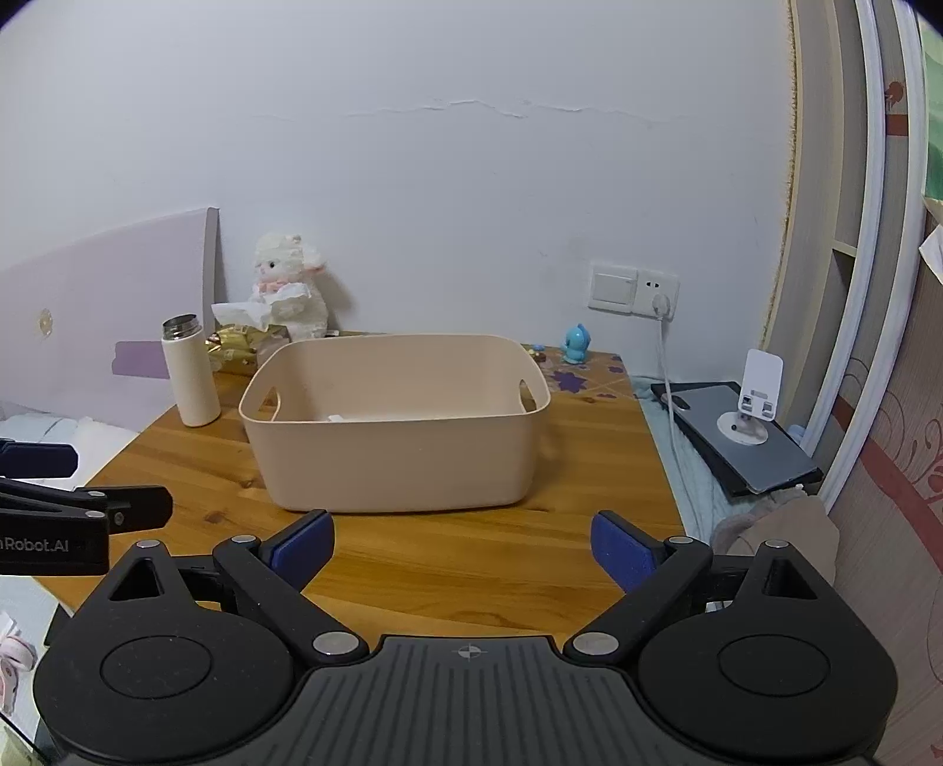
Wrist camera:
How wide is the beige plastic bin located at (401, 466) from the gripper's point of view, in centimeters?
26.9 centimeters
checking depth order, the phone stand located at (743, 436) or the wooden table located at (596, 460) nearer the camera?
the wooden table
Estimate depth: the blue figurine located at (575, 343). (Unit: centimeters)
76.3 centimeters
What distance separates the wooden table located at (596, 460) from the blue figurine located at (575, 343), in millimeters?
299 millimeters
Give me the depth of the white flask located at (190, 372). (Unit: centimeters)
51.8 centimeters
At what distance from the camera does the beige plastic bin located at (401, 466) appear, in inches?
15.3 inches
